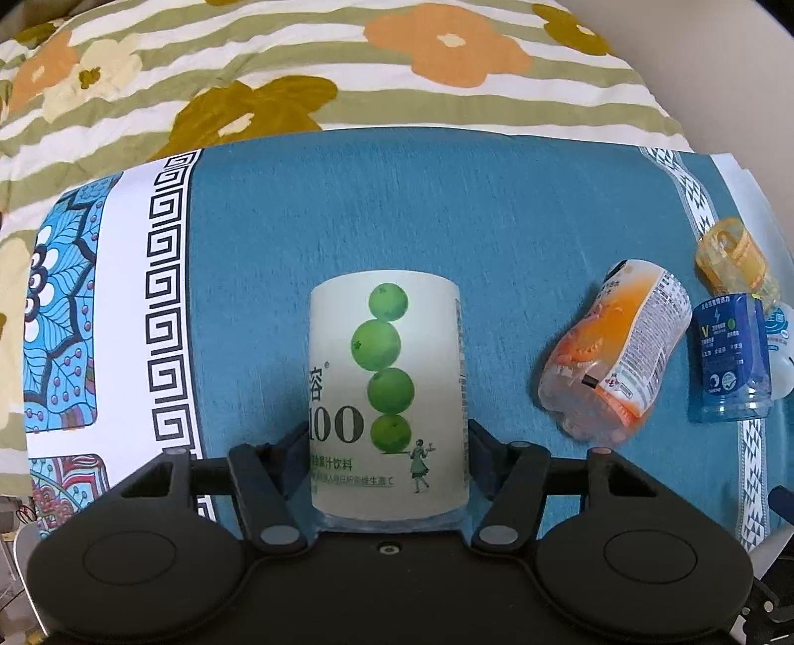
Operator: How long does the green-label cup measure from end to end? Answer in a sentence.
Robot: My estimate is 7.8 centimetres.
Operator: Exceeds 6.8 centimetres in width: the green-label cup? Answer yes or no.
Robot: No.
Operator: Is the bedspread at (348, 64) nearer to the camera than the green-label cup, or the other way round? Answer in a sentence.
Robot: The green-label cup is the nearer one.
